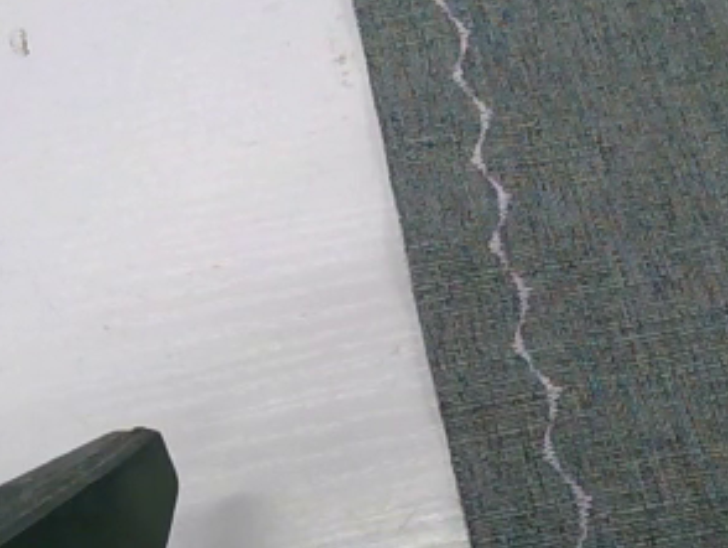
From where this photo was taken, how far away is point (548, 80)?

213 millimetres

Looking at this photo, is point (719, 440) farther from the camera than point (241, 184)? Reply YES or NO.

NO

Along the viewing direction, how far away is point (295, 405)?

188 millimetres

Compute the depth of point (419, 162) in camera coordinates.

208 millimetres

